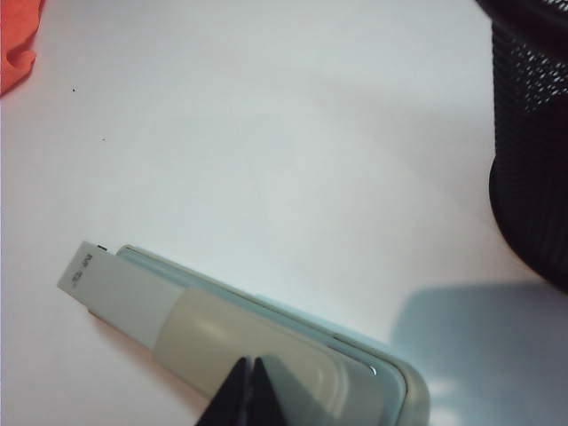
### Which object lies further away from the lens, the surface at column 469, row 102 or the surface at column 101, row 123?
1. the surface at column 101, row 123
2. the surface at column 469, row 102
1.

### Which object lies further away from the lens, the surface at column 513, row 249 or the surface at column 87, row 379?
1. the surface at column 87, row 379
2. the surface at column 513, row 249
1.

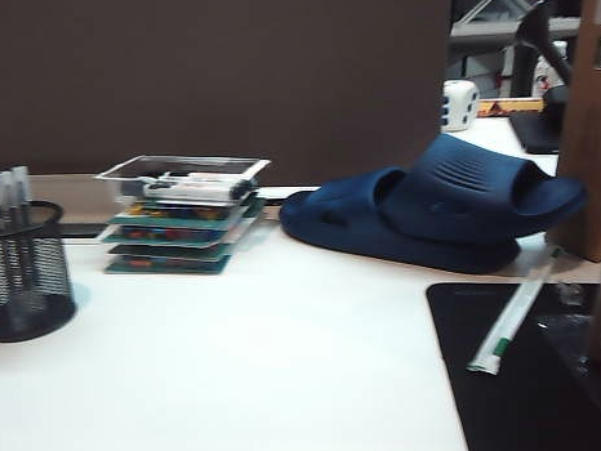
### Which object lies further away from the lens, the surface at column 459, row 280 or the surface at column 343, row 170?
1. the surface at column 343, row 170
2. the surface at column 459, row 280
1.

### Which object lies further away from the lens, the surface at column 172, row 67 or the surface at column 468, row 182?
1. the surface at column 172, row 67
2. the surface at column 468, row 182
1.

